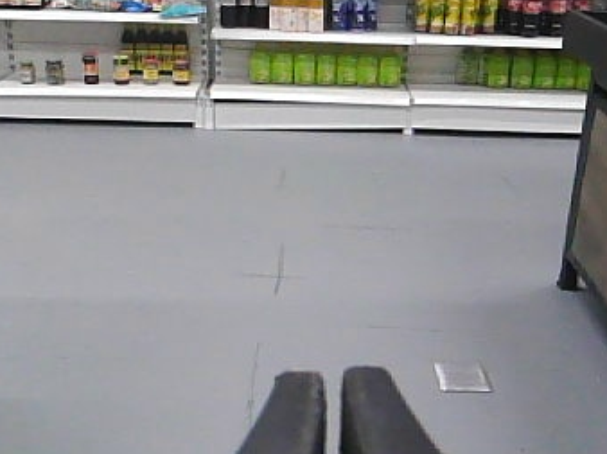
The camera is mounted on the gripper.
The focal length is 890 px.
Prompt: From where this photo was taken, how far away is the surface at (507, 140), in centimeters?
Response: 396.6 cm.

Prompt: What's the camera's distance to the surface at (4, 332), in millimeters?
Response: 2193 mm.

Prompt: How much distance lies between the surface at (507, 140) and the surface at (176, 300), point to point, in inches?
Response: 82.6 in.

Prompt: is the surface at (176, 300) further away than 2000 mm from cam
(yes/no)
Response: Yes.

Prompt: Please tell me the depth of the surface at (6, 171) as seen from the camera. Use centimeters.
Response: 337.9 cm.

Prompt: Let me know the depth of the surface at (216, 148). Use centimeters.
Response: 375.7 cm.

